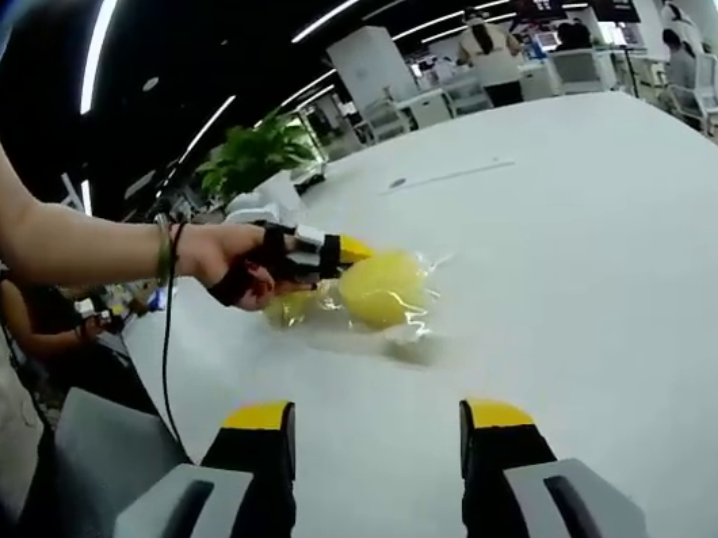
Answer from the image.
[request] What distance separates the round yellow block at (382, 287) from the camera (centimeters)? Round it.
[reply] Around 25cm
[request] Quick one: depth of the spot at (535, 153) (centimeters)? Round it.
[reply] Around 40cm
[request] Please estimate how far the white table at (592, 229) lies from the potted plant at (254, 155). (Unit: centimeters) Round it.
[reply] Around 82cm
